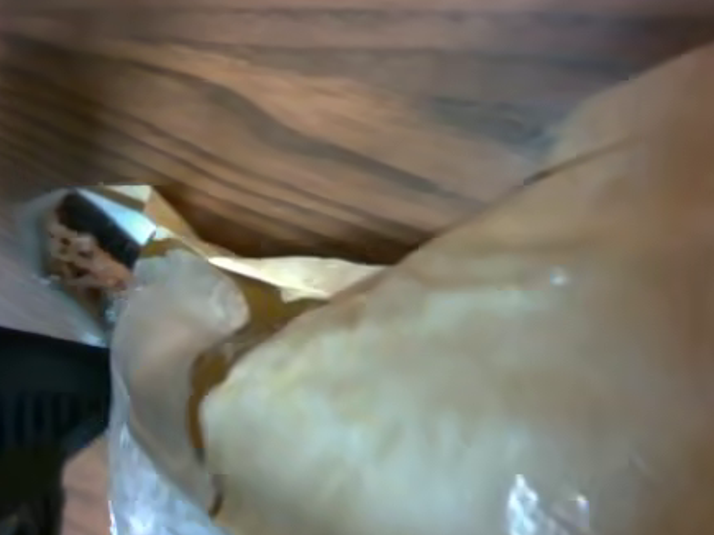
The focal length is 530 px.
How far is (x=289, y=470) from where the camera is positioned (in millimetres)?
103

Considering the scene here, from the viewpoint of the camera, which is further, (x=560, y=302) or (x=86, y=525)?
(x=86, y=525)

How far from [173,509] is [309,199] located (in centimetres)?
7.9

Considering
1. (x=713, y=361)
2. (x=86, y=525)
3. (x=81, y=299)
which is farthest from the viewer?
(x=86, y=525)

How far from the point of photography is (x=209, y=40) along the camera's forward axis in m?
0.116

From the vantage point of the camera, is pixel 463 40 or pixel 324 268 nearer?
pixel 463 40

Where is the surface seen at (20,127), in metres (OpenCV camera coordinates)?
(-0.107, -0.045, 0.160)

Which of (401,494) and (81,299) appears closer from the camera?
(401,494)

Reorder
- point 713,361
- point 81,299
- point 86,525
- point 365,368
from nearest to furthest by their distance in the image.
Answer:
point 713,361 < point 365,368 < point 81,299 < point 86,525

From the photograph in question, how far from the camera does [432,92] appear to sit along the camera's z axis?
9.5 cm

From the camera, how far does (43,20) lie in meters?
0.142

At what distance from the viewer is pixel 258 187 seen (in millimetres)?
119

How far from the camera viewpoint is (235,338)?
0.362 feet

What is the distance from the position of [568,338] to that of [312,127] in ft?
0.205

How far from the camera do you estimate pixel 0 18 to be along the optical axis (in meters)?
0.152

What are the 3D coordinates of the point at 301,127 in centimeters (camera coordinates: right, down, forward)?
(-1.2, -2.9, 11.0)

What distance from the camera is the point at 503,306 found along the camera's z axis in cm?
8.5

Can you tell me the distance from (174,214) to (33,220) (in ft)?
0.210

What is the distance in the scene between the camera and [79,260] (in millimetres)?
147

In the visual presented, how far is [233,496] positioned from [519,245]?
7.7 centimetres

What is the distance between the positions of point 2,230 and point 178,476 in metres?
0.124

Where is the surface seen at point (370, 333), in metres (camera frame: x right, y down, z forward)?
(0.002, 0.012, 0.095)
